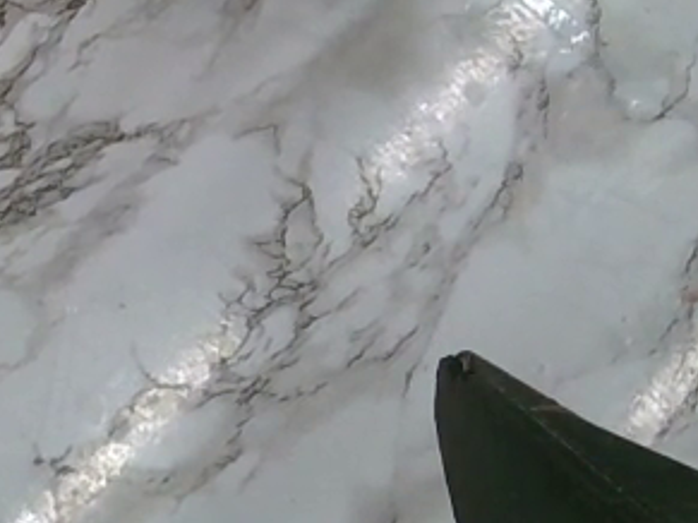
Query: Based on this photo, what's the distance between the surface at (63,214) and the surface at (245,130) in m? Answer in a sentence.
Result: It's about 0.080 m.
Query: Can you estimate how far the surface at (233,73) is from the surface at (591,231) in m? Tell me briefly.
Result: Around 0.151 m, point to point.
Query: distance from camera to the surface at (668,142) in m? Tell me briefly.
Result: Looks like 0.382 m.
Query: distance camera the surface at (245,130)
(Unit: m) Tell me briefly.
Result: 0.372 m, roughly.
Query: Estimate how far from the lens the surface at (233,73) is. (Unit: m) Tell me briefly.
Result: Around 0.375 m.
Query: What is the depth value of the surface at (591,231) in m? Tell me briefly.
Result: 0.374 m, roughly.
